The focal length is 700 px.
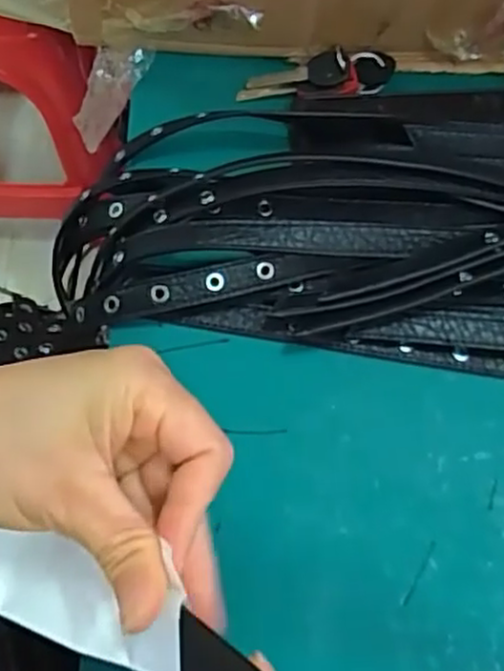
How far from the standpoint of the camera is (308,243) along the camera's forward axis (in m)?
0.387

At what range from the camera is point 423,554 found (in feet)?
1.181

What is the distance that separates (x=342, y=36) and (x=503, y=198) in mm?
157

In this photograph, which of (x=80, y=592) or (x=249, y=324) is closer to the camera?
(x=80, y=592)

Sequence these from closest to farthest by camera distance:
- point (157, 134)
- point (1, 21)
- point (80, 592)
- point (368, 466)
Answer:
point (80, 592)
point (368, 466)
point (157, 134)
point (1, 21)

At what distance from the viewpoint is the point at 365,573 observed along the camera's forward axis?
1.170 feet

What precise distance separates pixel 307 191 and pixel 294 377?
0.353 feet

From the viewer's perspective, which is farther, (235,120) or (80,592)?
(235,120)

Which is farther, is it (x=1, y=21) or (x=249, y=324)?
(x=1, y=21)

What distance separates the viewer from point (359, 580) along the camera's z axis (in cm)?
35.6

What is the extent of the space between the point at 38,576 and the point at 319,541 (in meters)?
0.134

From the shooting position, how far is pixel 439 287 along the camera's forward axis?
0.378 metres

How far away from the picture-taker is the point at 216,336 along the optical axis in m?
0.397

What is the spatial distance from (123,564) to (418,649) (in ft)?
0.537

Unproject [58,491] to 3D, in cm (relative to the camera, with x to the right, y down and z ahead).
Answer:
(-6.4, 4.9, 24.8)

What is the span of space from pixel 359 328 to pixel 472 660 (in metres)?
0.156

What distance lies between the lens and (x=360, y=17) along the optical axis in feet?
1.404

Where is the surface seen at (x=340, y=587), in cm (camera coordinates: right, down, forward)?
(4.1, 11.2, 35.4)

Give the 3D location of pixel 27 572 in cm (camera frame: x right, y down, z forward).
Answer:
(-8.6, 8.8, 29.4)

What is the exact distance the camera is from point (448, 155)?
397mm

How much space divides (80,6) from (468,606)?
0.407 meters

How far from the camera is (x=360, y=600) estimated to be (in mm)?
352

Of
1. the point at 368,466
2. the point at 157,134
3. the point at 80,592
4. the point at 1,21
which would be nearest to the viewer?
the point at 80,592
